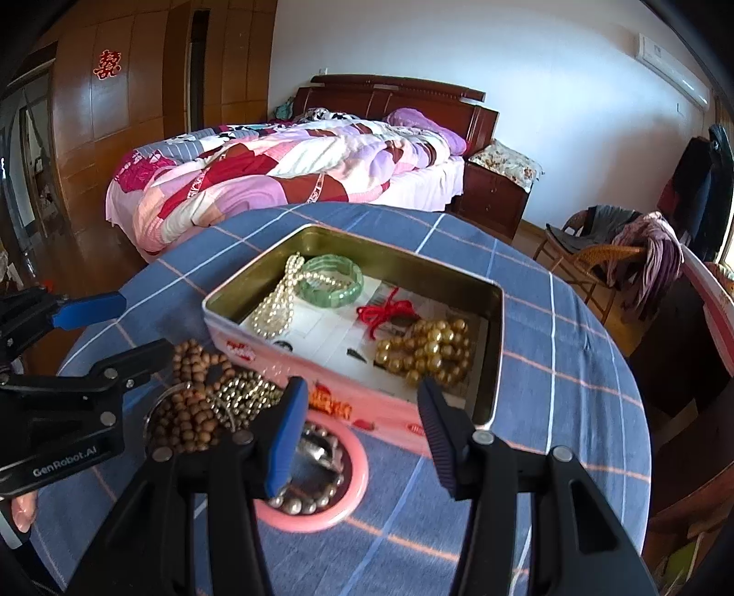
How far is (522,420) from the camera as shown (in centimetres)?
17.4

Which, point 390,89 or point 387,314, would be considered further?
point 390,89

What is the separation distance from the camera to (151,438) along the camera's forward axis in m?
0.128

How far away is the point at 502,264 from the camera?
12.95 inches

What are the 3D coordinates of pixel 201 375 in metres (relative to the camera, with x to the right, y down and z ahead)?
(-0.102, 0.041, 0.160)

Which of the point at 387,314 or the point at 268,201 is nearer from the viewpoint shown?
the point at 387,314

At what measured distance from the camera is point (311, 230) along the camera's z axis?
10.59 inches

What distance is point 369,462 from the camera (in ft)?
0.493

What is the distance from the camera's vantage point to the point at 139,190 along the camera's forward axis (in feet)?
2.886

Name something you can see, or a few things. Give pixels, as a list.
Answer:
- white wall [504,55]

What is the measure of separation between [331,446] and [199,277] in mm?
218

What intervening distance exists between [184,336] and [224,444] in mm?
167

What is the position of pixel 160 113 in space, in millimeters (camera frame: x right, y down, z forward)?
(-1948, -1978, 1711)

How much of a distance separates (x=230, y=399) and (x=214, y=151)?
112.8 cm

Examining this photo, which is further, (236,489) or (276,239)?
(276,239)

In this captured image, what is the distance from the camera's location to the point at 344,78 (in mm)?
2025

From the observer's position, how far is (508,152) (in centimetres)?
164.0

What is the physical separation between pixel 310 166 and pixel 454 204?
1.527m
